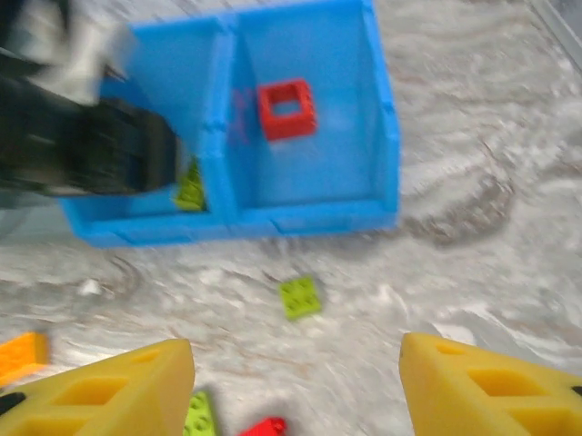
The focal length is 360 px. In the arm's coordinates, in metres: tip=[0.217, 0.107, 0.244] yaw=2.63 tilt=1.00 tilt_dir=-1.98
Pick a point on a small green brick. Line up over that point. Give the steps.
Small green brick: pixel (300, 297)
Going straight down, the gripper lands at: (342, 405)
Error right in the picture ≈ -0.029 m
Error up in the picture ≈ 0.086 m
Picture right, in the arm's axes = (cos(yaw), sin(yaw)) = (cos(2.63), sin(2.63)) = (-0.872, 0.490)
Picture up, in the arm's axes = (-sin(yaw), cos(yaw)) = (-0.490, -0.872)
Move = error right · picture right + error up · picture up = -0.029 · (-0.872, 0.490) + 0.086 · (-0.490, -0.872) = (-0.017, -0.089) m
Target = tip + move = (0.217, 0.107) + (-0.017, -0.089) = (0.200, 0.018) m
Length of the move = √((-0.017)² + (-0.089)²) = 0.091 m
Lined up before the move (within 0.02 m)? 0.091 ≥ 0.02, so no
